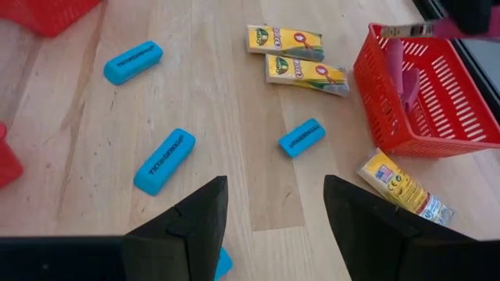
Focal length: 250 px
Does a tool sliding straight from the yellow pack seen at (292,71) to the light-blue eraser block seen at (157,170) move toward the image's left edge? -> yes
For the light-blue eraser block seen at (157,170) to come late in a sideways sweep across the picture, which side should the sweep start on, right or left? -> right
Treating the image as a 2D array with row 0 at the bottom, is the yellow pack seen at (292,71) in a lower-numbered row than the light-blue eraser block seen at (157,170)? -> no
